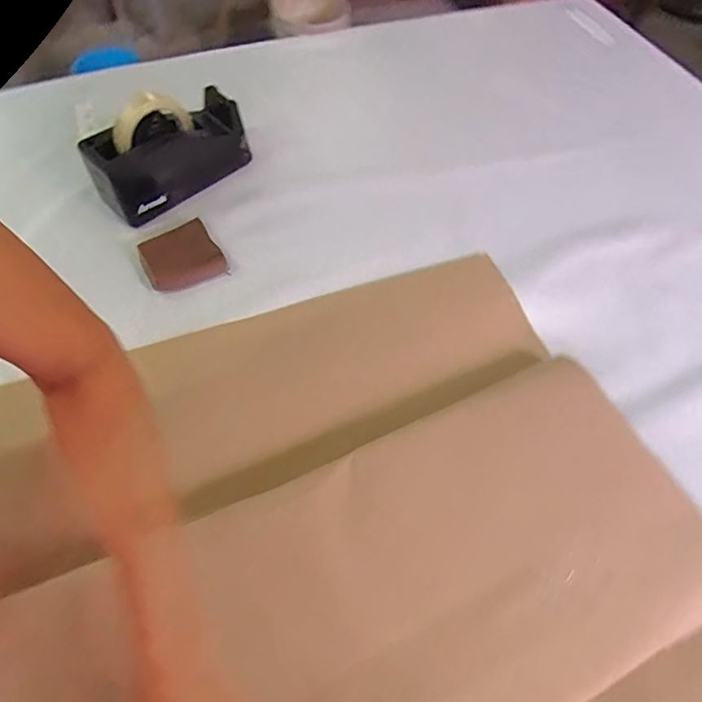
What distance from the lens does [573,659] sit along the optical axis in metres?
0.419

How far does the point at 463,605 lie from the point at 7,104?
0.895 m

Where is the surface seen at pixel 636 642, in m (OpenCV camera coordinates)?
(0.245, 0.250, 0.426)

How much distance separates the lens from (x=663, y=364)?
69.9 centimetres

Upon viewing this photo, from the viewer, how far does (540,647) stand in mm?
424

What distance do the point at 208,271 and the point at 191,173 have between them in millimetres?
168

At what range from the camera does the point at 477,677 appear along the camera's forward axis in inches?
16.03

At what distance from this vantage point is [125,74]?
0.776 metres

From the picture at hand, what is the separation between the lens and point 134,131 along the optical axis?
0.598 metres

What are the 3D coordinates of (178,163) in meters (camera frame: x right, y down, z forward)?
(-0.232, -0.253, 0.668)

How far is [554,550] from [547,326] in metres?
0.422

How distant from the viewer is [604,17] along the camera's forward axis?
1067mm

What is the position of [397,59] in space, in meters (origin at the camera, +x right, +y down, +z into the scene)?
(0.111, -0.704, 1.193)

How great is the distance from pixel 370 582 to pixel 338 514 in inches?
2.50

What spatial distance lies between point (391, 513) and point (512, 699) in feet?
0.562

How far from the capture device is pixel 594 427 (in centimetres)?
50.0

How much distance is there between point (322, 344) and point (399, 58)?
91.7 centimetres

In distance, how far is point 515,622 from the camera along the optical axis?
0.434m

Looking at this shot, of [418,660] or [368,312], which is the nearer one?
[418,660]

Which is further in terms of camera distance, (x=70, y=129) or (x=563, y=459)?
(x=70, y=129)

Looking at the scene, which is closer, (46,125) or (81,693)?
(81,693)

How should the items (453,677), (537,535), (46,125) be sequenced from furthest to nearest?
(46,125) > (537,535) > (453,677)

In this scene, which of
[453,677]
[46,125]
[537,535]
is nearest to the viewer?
[453,677]
